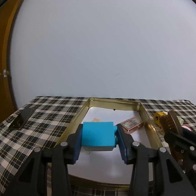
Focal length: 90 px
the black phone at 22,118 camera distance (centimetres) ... 27
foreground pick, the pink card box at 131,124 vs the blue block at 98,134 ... blue block
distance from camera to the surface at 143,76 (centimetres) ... 45
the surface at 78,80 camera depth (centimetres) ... 48
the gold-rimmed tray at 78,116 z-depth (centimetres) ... 25
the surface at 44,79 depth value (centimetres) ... 49
